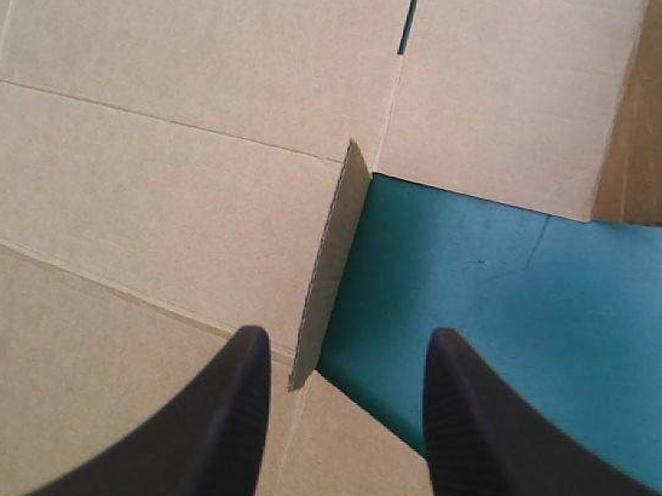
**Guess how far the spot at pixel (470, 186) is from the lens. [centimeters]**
about 28.1 cm

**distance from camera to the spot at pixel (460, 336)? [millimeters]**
about 113 mm

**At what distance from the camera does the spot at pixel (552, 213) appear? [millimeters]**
about 267 mm

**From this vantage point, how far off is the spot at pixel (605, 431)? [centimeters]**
about 25.9 cm

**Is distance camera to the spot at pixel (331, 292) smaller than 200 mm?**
no

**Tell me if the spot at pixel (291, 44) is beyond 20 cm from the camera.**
yes

